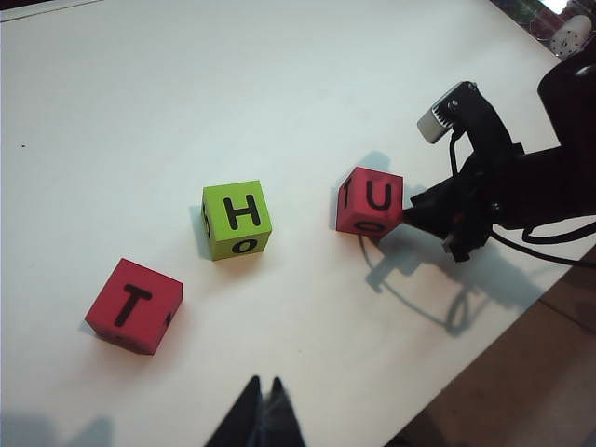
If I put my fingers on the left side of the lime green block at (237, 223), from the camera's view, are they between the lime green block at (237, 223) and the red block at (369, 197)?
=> no
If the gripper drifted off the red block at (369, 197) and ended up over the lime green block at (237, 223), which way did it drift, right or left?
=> left
